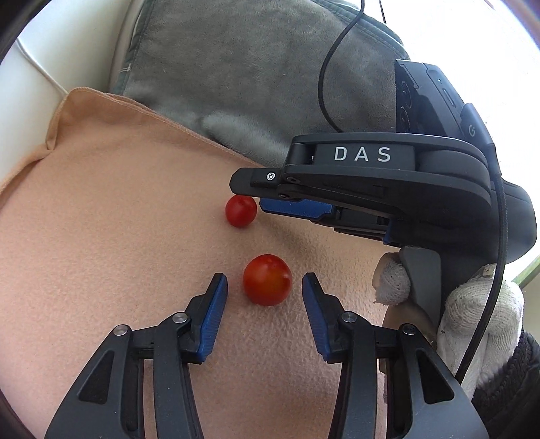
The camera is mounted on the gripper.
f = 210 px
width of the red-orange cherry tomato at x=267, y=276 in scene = 3.0 cm
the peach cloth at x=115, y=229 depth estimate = 10.9 cm
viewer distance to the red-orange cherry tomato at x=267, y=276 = 11.8 cm
